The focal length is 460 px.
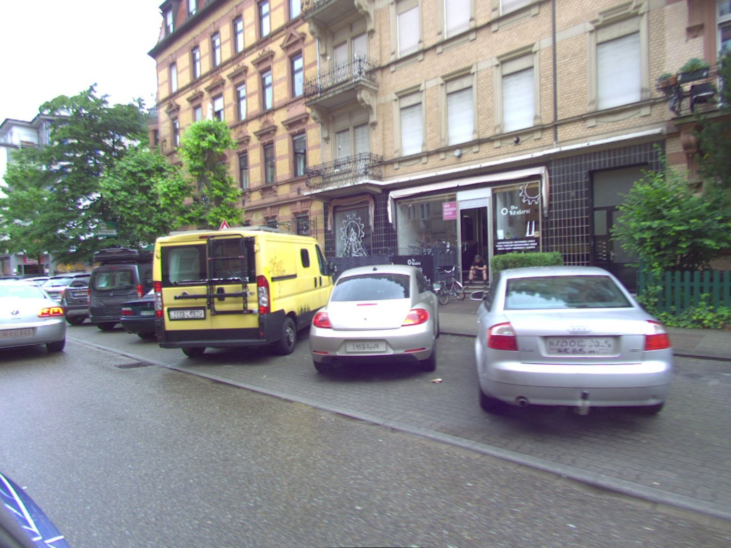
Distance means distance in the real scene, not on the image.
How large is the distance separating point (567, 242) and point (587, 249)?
0.57m

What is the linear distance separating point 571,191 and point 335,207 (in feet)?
31.7

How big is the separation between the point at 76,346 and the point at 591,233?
43.7 ft

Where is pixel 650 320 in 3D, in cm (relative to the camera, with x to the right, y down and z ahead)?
(229, 37, 360)

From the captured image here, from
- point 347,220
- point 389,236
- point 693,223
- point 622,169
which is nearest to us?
point 693,223

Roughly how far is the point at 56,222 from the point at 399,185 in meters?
20.2

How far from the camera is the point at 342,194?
61.4 ft

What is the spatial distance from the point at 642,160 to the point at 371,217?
9454 mm

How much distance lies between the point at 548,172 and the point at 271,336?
32.8 ft

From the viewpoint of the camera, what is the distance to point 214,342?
747cm

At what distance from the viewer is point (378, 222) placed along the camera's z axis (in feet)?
58.7

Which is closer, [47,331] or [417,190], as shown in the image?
[47,331]

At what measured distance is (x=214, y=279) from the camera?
7360mm

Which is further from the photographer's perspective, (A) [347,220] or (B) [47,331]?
(A) [347,220]

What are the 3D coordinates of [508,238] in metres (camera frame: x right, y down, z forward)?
(4.60, -1.10, 14.54)

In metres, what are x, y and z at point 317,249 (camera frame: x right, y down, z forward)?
(-1.08, -0.53, 10.33)

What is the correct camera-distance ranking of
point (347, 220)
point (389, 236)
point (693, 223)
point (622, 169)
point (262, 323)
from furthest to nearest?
1. point (347, 220)
2. point (389, 236)
3. point (622, 169)
4. point (693, 223)
5. point (262, 323)

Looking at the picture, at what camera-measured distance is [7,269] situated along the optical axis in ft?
163

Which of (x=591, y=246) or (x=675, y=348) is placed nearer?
(x=675, y=348)

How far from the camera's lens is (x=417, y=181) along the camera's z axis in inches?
652

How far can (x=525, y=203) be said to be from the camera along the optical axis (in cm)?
1633

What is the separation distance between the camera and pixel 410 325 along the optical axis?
6.09 metres

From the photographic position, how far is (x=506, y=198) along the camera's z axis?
49.9 ft
